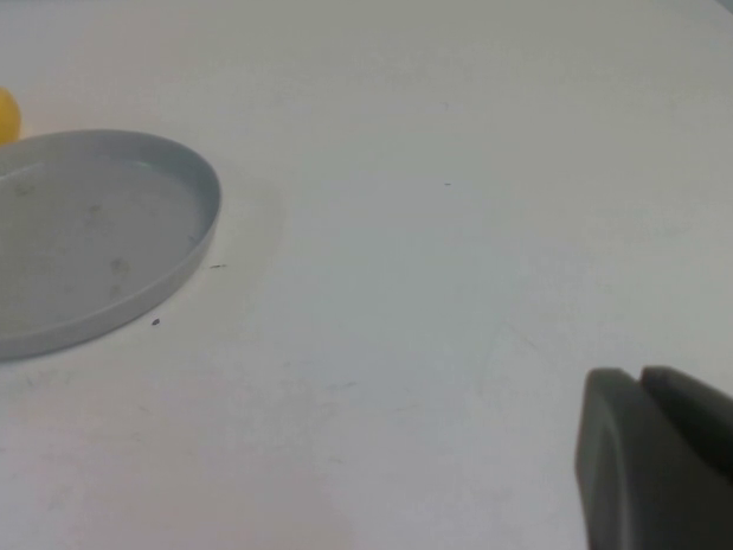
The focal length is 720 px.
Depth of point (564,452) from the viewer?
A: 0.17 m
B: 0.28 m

B

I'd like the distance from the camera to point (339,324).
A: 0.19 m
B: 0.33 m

B

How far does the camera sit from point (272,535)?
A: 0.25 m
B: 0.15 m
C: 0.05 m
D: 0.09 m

A

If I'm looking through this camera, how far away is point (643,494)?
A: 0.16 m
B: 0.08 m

B

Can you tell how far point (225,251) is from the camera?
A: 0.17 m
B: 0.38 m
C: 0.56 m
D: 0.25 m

B

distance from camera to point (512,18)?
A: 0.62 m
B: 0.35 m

A

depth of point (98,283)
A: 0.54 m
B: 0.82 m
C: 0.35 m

C

